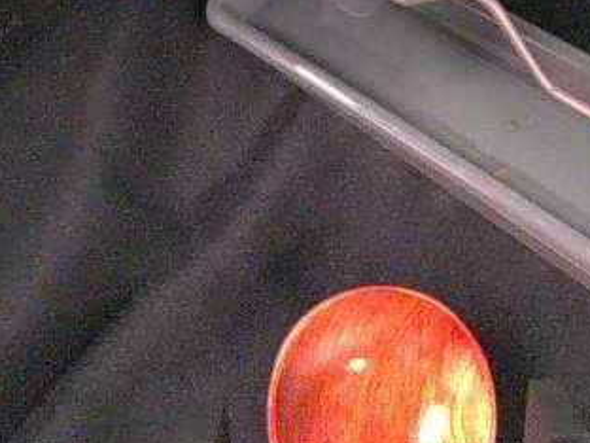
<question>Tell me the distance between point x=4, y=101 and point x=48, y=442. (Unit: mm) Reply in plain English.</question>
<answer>From point x=4, y=101 to point x=48, y=442 it is 130 mm.</answer>
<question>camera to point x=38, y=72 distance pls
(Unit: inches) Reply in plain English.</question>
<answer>Point x=38, y=72 sits 11.5 in from the camera.</answer>
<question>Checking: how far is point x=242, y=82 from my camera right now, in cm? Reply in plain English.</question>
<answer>Measured from the camera, point x=242, y=82 is 27.9 cm away.</answer>
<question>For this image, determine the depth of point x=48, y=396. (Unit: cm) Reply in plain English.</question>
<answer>Seen from the camera, point x=48, y=396 lies at a depth of 24.2 cm.</answer>
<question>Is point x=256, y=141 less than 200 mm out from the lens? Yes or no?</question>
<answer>No.</answer>
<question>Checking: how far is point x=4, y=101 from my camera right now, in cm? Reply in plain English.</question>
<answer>Point x=4, y=101 appears at a camera distance of 28.9 cm.</answer>
